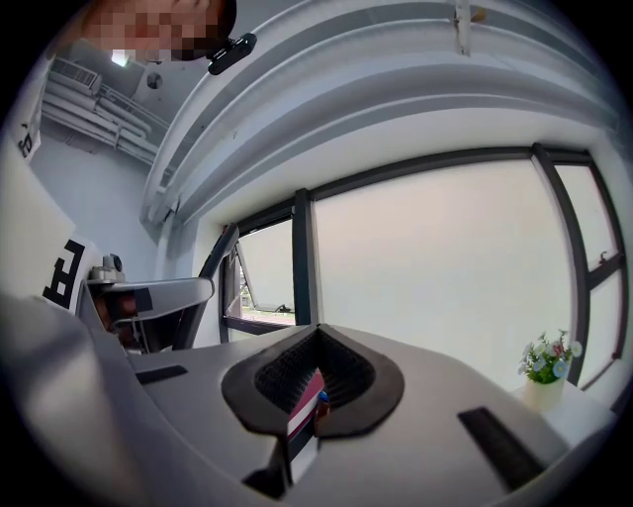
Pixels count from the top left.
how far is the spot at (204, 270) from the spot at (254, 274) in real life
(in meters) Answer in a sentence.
The straight-line distance between the spot at (254, 274) and the spot at (204, 270) is 1.228 m.

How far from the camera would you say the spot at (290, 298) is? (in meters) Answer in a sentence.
Measured from the camera, the spot at (290, 298) is 1.079 m away.

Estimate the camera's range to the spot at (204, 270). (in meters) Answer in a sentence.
The spot at (204, 270) has a depth from the camera of 0.143 m.

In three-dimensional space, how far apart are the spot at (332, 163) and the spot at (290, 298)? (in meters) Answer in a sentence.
Taking depth into account, the spot at (332, 163) and the spot at (290, 298) are 0.932 m apart.

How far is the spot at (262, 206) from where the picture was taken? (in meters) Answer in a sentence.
From the look of it, the spot at (262, 206) is 1.085 m from the camera.

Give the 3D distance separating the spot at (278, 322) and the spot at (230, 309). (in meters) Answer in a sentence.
The 3D distance between the spot at (278, 322) and the spot at (230, 309) comes to 0.559 m.

